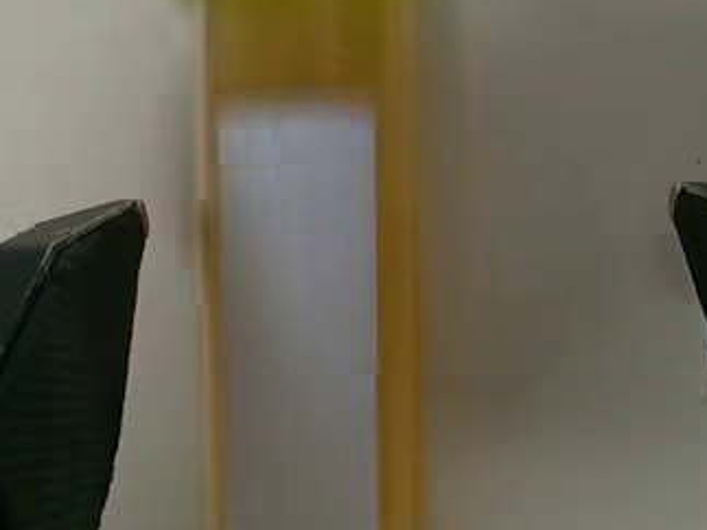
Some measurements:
Between the yellow tube at pixel x=300, y=263 and the surface at x=283, y=167, the distance is 0.4 inches.
Seen from the camera, the yellow tube at pixel x=300, y=263 lies at a depth of 3.8 inches.
The distance between the lens and the surface at x=93, y=257 is 3.3 inches.
The range from the camera to the surface at x=75, y=480 is 3.0 inches.
The range from the camera to the surface at x=283, y=167 is 3.7 inches.
The distance between the lens and the surface at x=462, y=9 is 4.4 inches.
